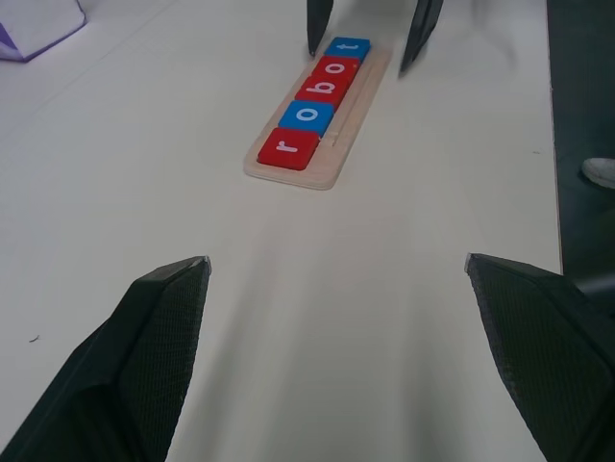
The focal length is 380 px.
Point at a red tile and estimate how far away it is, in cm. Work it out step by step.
Pixel: (289, 148)
Opposite edges: (264, 144), (314, 152)
Apparent span = sqrt((314 - 264)^2 + (152 - 144)^2) = 51 px
Real span ≈ 3.4 cm
Distance from the camera = focal length * real span / apparent span = 380 * 3.4 / 51 = 25.3 cm
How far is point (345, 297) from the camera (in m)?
0.18
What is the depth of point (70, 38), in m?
0.40
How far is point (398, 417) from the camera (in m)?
0.15
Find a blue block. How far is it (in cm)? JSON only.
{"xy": [310, 115], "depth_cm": 26.2}
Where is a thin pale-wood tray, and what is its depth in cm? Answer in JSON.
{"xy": [321, 173], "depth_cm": 23.2}
